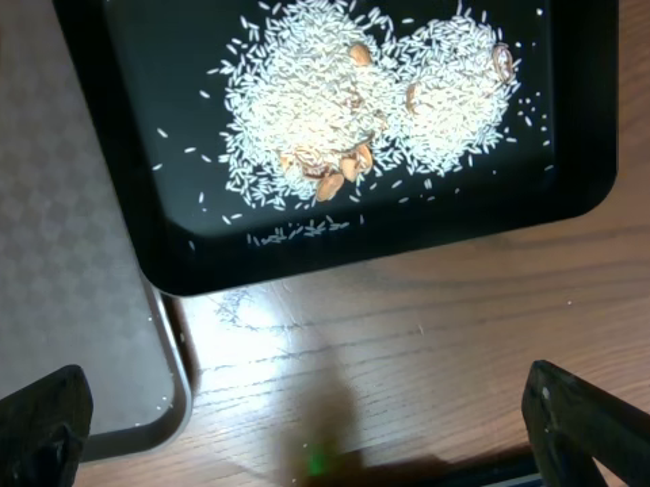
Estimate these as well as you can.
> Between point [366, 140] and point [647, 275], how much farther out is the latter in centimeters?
5.3 centimeters
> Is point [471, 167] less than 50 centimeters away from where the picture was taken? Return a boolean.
True
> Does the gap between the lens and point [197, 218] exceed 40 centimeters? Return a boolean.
False
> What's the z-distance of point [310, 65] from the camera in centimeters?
25.3 centimeters
